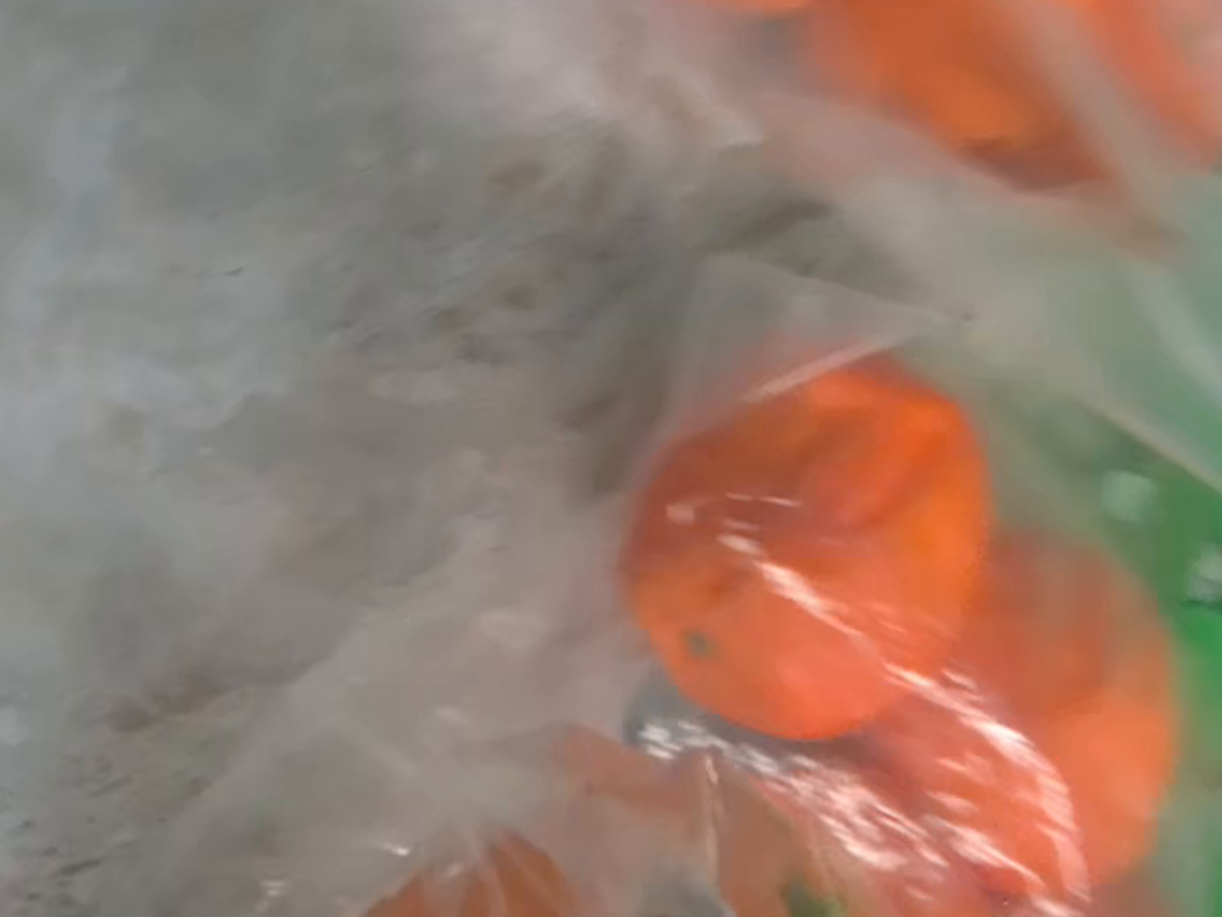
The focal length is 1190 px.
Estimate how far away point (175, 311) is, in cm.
22.4
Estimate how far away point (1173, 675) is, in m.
0.254
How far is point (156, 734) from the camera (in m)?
0.220
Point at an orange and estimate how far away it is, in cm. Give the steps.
Location: (809, 536)
Edge pixels: (652, 642), (986, 465)
Span in the image = sqrt((986 - 652)**2 + (642 - 465)**2) = 378 px
True span ~ 7.3 cm
Depth = focal length * true span / span in the image = 1190 * 7.3 / 378 = 23.0 cm
